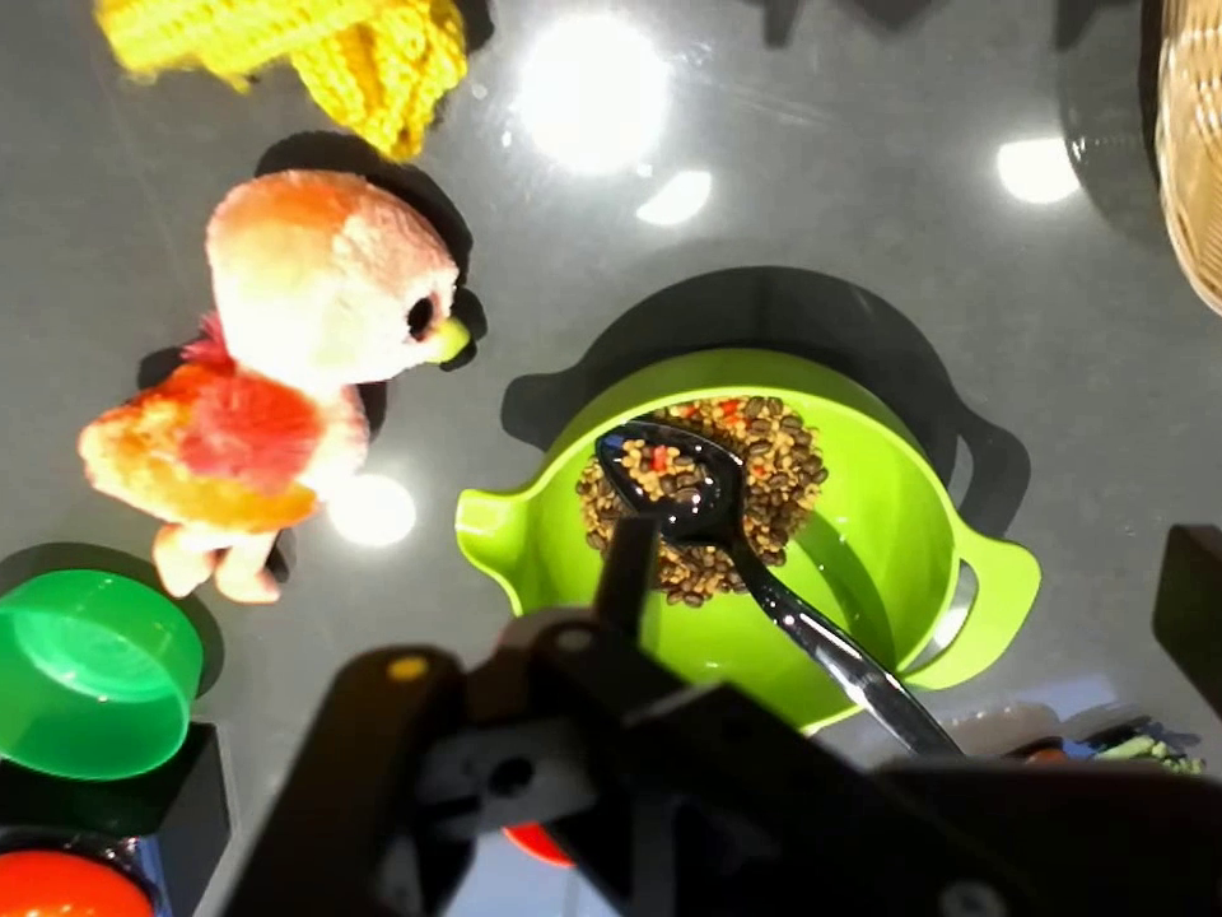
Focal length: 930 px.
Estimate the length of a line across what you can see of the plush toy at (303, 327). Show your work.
Actual size ≈ 16.7 cm
Edge pixels: (160, 519), (399, 200)
Apparent size = √((399 - 160)² + (519 - 200)²) = 399 px
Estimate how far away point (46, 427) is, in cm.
43.7
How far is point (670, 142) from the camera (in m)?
0.379
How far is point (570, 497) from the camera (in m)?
0.435
